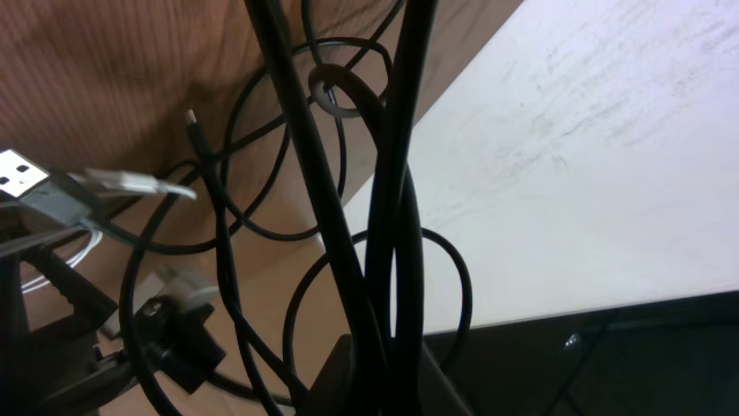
> Depth-wise, which is further back, the point at <5, 91> or the point at <629, 200>?
The point at <629, 200>
> Find the depth of the point at <453, 229>. In cm, please. Round it. Say it as you would aloud.
Sixty-five centimetres
> checking depth order, the point at <431, 91> or the point at <594, 150> nearer the camera?
The point at <594, 150>
> In terms of depth, which comes first from the camera: the point at <98, 61> or the point at <172, 343>?
The point at <98, 61>
> How far apart, point to point, are the point at <453, 229> and the point at <98, 61> in cm? Round it. Say it as you would aloud.
Fifty-six centimetres
